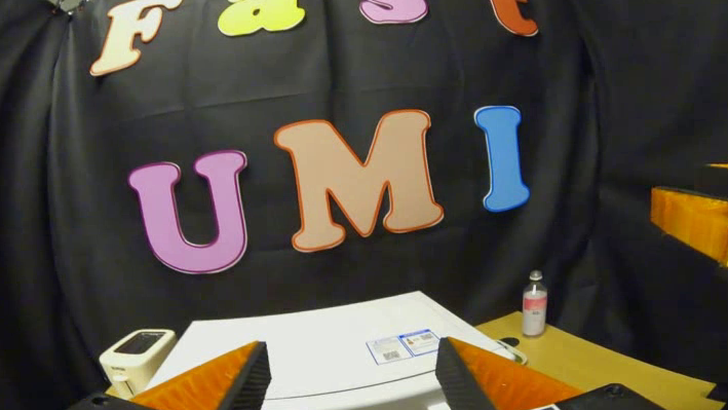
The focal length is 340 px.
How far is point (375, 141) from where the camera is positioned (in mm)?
733

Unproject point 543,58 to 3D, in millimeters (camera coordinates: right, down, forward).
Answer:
(592, -535, 852)

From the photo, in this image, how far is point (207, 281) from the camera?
0.68m

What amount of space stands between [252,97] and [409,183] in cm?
43.3

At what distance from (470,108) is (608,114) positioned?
1.712 feet

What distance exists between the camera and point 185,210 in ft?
2.20

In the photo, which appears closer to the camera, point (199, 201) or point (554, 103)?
point (199, 201)

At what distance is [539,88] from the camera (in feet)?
2.75

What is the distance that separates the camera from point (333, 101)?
73.3 centimetres

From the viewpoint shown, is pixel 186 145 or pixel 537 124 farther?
pixel 537 124

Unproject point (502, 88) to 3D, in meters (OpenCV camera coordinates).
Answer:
(0.394, -0.367, 0.813)

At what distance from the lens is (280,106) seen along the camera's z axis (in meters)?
0.71

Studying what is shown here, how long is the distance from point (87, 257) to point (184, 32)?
2.344 ft

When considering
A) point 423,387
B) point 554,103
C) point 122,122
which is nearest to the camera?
point 423,387

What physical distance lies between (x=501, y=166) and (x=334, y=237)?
465 millimetres

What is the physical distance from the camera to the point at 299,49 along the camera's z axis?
718 millimetres

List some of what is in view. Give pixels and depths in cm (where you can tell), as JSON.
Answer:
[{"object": "white microwave", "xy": [329, 409], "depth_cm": 23.2}, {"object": "wooden table", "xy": [616, 368]}, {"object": "small bottle", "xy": [534, 304], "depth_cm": 64.8}]

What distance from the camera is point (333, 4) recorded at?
0.73 metres
